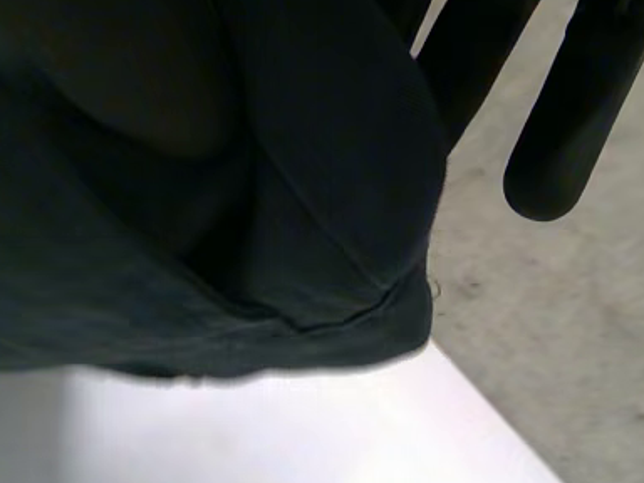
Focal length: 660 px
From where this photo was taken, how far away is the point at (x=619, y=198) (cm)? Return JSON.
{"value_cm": 61.7}

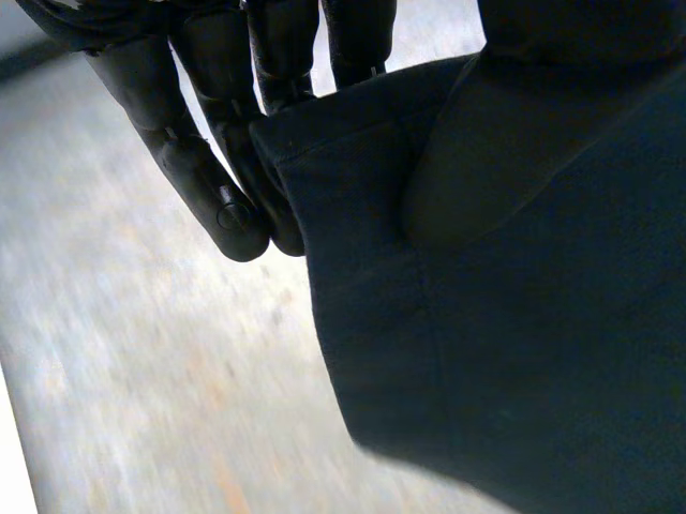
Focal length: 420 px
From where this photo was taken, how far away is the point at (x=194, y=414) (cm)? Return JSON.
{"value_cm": 57.4}

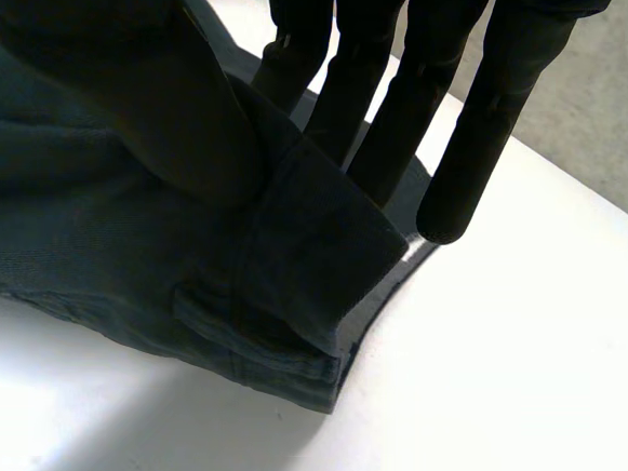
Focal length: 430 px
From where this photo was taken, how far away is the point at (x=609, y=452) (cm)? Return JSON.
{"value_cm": 27.5}

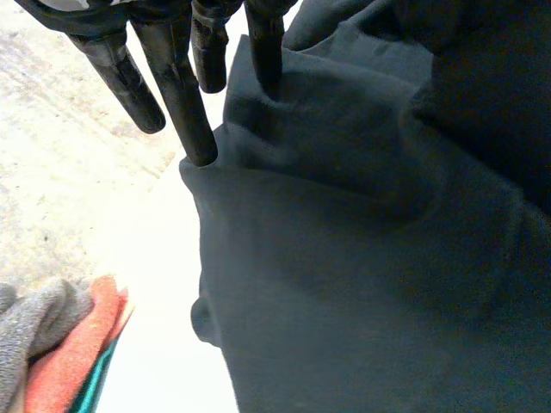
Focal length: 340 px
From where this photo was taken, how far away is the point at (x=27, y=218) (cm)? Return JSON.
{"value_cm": 56.8}

